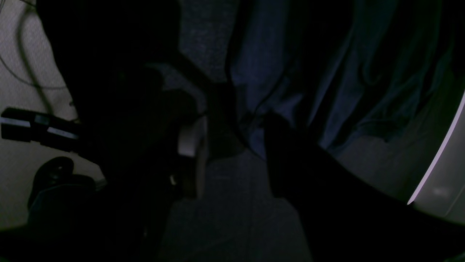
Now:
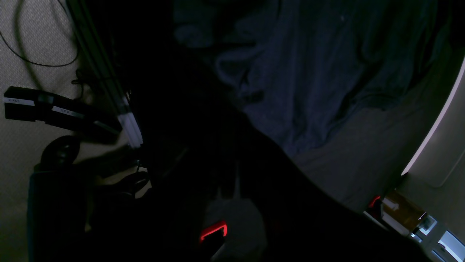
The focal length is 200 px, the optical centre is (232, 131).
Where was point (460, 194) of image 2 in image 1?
out of view
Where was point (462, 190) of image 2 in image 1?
out of view
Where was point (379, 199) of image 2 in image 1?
hidden
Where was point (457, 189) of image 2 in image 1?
out of view
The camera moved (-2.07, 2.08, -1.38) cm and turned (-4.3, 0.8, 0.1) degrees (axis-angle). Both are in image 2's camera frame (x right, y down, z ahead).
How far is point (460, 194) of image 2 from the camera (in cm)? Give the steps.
Match in image 1: out of view, so can't triangulate
Depth by eye ≈ 66.0 cm
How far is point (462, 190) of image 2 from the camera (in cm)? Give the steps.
Match in image 1: out of view, so can't triangulate
Depth by eye ≈ 65.5 cm
